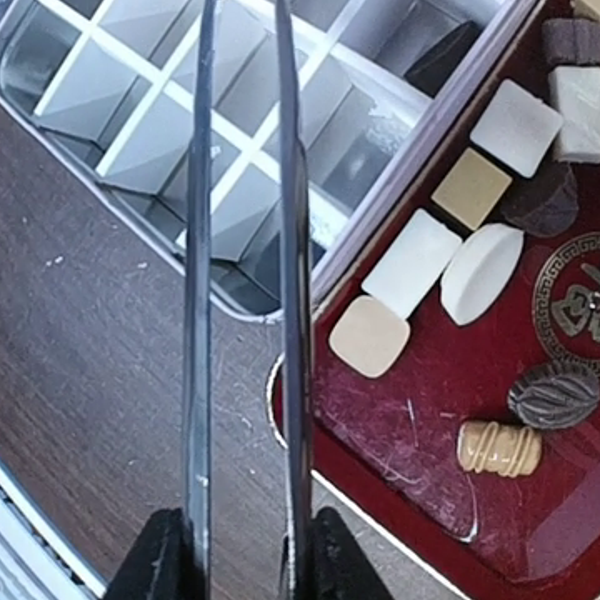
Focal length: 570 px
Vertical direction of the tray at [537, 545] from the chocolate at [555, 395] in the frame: down
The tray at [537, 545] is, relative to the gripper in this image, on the right.
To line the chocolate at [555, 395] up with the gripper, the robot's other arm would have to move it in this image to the left.
